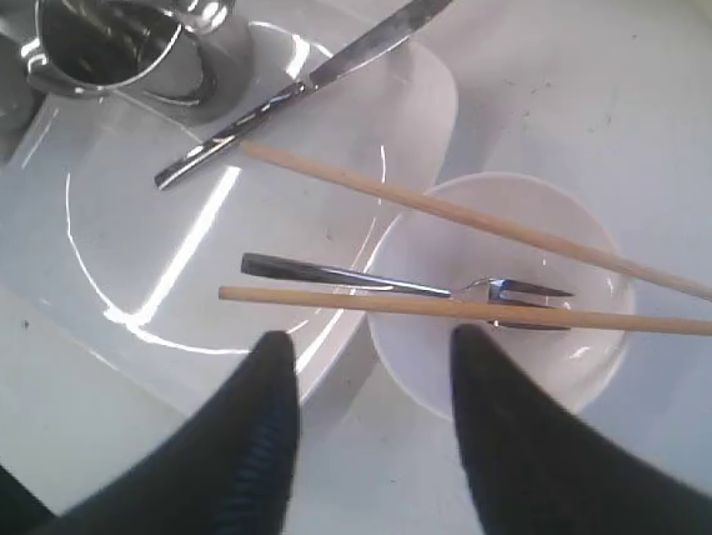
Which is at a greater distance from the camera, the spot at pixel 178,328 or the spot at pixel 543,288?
the spot at pixel 178,328

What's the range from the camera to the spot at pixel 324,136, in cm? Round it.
around 36 cm

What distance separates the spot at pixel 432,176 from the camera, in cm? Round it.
around 34 cm

